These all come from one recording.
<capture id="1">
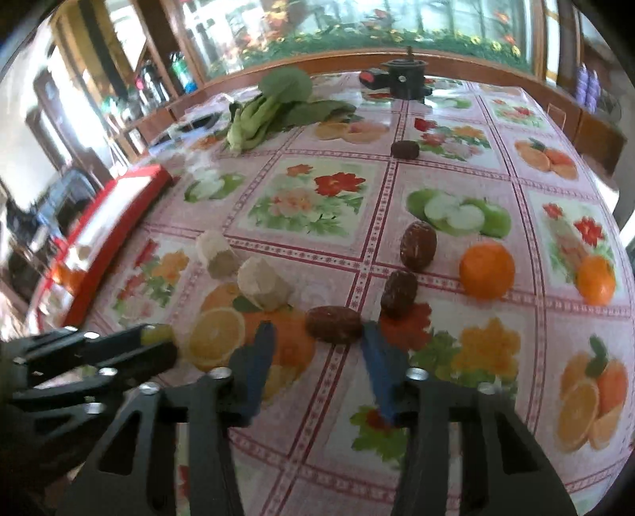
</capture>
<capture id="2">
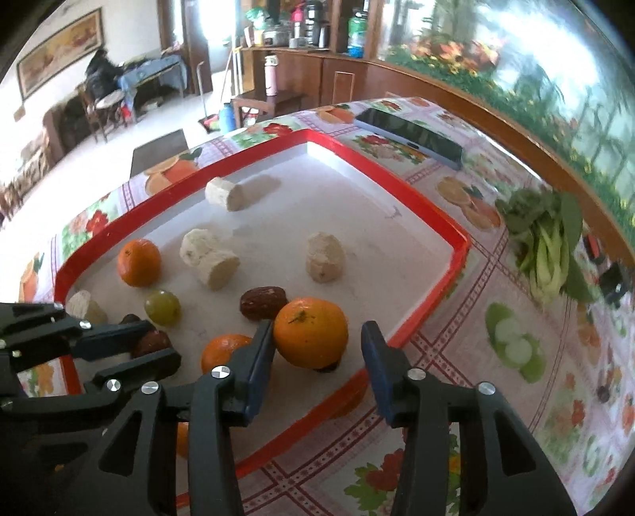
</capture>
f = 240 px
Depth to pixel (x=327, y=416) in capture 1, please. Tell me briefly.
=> Estimated at 10.6 cm.
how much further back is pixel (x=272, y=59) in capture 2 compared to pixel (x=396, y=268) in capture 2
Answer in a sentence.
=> My estimate is 74.3 cm.
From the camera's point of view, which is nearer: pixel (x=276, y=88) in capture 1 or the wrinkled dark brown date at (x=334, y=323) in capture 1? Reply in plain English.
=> The wrinkled dark brown date at (x=334, y=323) in capture 1, by the look of it.
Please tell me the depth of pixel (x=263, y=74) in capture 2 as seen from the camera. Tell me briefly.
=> Looks like 147.9 cm.
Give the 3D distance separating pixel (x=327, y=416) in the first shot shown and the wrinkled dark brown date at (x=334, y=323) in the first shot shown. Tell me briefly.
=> Just about 4.8 cm.
